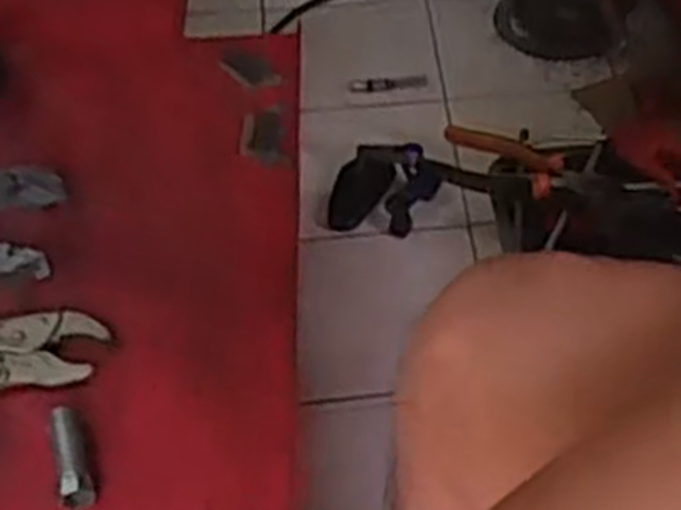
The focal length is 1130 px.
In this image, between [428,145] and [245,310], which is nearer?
[245,310]

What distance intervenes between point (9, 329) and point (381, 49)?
610 mm

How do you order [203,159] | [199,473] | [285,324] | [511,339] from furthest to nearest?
[203,159] → [285,324] → [199,473] → [511,339]

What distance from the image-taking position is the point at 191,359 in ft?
2.570

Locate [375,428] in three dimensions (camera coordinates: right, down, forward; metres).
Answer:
(0.029, 0.144, 0.941)

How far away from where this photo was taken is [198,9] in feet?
4.567

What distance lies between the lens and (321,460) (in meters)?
0.945

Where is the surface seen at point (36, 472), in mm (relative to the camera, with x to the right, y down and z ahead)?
(-187, 135, 732)

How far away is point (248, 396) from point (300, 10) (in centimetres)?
73.3

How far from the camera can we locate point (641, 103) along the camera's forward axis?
120.4cm

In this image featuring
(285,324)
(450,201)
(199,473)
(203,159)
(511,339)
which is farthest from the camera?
(450,201)

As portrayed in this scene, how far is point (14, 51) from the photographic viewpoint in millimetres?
1048

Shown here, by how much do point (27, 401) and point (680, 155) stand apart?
0.611 m

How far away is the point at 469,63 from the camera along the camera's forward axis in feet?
4.221

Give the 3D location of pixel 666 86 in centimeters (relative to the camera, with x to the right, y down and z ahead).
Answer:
(35.2, -18.3, 118.8)

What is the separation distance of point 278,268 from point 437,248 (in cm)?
29.3

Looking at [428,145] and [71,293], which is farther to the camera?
[428,145]

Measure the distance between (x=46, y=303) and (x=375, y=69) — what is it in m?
0.556

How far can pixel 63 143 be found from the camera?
3.130ft

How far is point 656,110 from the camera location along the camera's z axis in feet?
3.958

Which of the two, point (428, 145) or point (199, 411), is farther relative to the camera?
point (428, 145)

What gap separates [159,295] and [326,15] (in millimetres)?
598

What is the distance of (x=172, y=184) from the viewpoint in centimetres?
92.3
